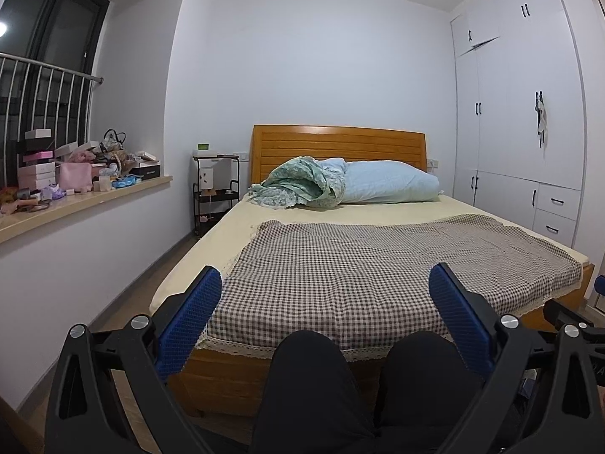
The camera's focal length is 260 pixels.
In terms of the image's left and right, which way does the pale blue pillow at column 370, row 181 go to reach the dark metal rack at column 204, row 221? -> Left.
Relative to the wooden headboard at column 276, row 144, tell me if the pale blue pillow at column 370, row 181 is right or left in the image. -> Right.
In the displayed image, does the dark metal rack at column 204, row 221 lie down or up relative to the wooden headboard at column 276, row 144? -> Down.
